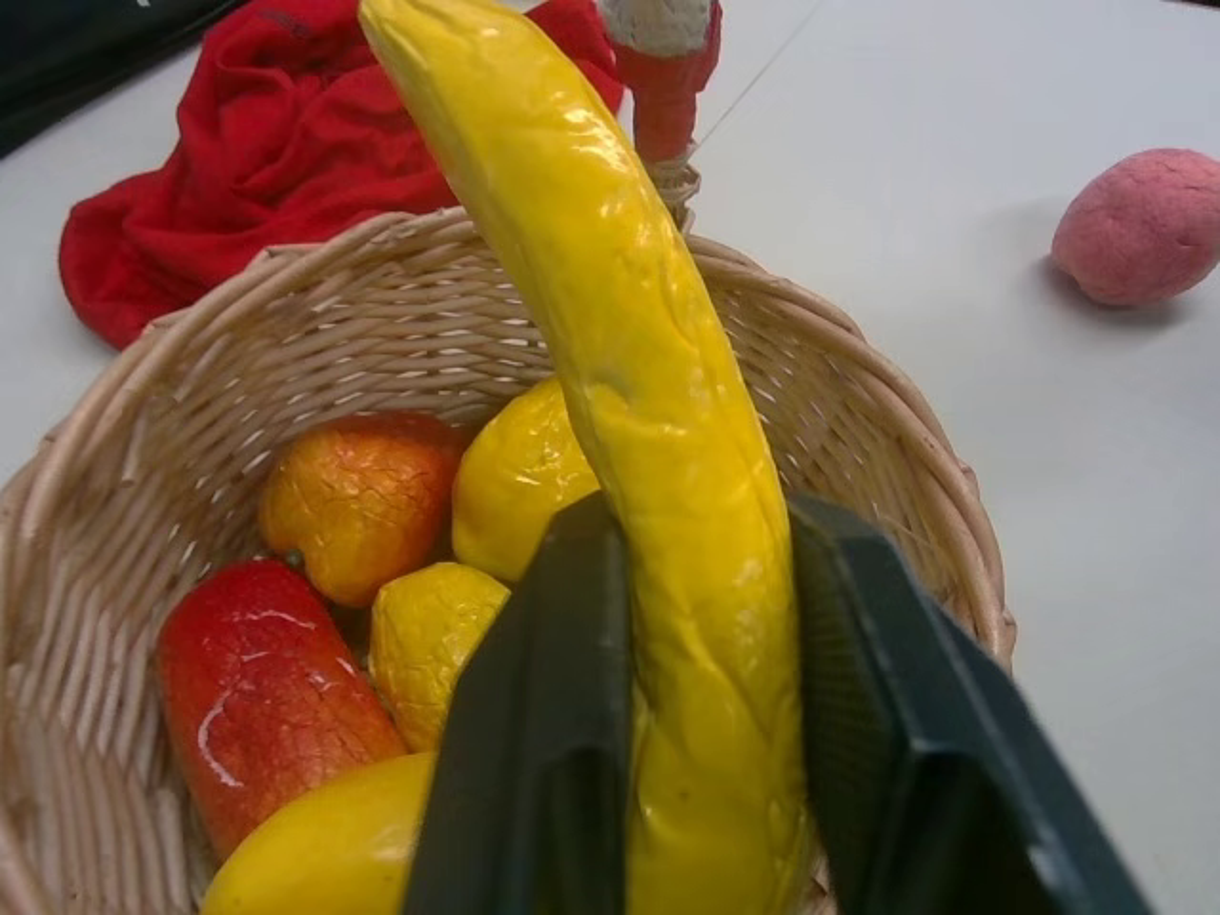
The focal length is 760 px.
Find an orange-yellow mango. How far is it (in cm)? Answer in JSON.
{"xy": [365, 500], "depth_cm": 20.8}
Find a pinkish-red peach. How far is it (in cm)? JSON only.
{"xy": [1144, 227], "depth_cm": 28.2}
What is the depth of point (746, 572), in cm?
7.5
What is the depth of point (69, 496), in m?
0.17
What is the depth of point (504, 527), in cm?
20.3
